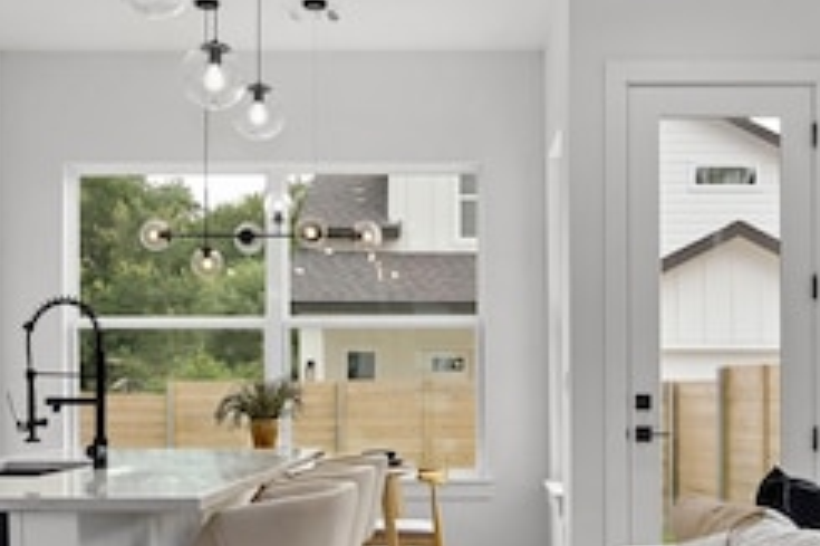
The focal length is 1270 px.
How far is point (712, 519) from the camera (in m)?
3.70
